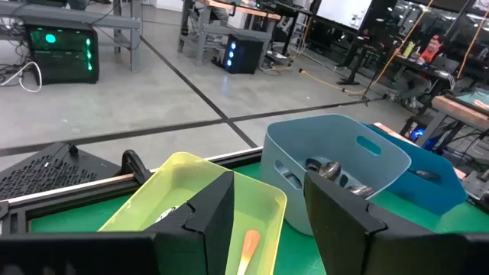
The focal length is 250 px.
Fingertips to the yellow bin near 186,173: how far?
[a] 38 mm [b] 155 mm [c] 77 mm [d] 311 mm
d
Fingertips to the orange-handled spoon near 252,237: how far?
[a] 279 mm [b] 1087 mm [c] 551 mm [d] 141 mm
a
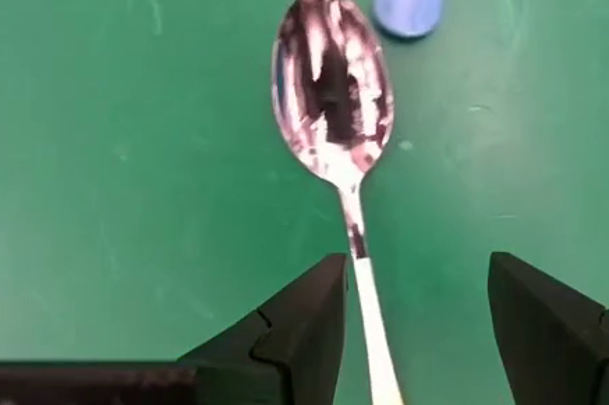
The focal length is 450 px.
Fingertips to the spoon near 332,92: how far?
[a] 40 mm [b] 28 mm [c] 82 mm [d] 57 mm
d
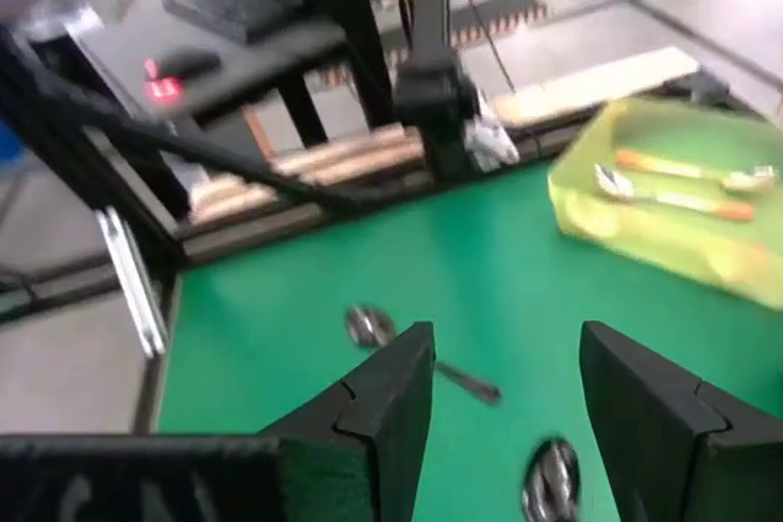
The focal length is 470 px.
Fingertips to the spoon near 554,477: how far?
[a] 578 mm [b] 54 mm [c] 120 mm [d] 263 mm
d
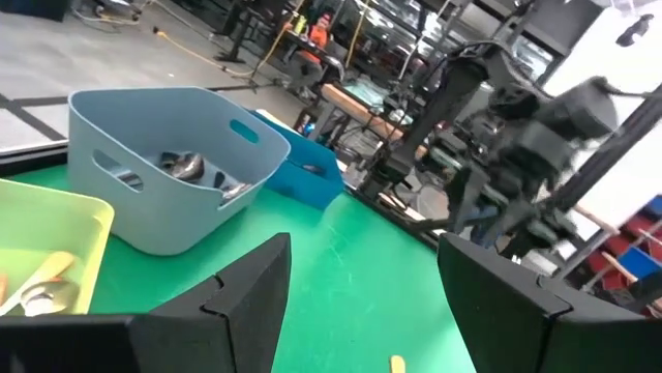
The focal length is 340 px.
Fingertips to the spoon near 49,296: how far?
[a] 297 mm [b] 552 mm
a
